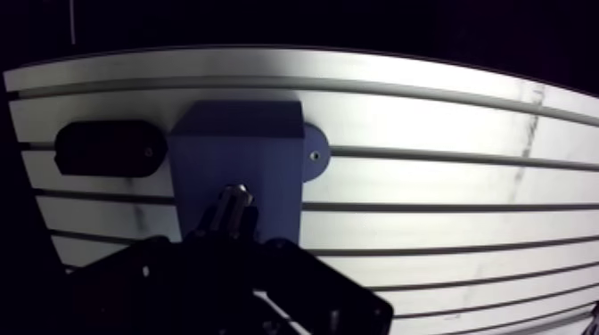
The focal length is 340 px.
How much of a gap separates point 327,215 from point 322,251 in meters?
0.04

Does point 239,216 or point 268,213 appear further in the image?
point 268,213

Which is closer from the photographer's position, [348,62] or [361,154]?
[348,62]

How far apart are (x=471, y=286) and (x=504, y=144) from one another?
17.5 cm

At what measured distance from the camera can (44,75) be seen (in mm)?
216

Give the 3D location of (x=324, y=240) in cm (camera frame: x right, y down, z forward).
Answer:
(2.5, 5.5, 29.5)

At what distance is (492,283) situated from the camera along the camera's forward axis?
0.34 meters

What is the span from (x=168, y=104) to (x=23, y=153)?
0.17 meters

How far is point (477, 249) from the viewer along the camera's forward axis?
1.020 feet

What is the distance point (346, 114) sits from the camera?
9.46 inches

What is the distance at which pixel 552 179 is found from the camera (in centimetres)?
26.8

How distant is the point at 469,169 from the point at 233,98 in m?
0.20

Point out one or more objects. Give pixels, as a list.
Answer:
- round base flange [313, 153]

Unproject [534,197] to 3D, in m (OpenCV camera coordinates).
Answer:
(0.236, 0.020, 0.278)

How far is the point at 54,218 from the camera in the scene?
284 mm

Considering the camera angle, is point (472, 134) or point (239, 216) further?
point (472, 134)

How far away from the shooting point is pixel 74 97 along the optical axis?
228 millimetres

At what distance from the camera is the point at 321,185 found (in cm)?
26.8
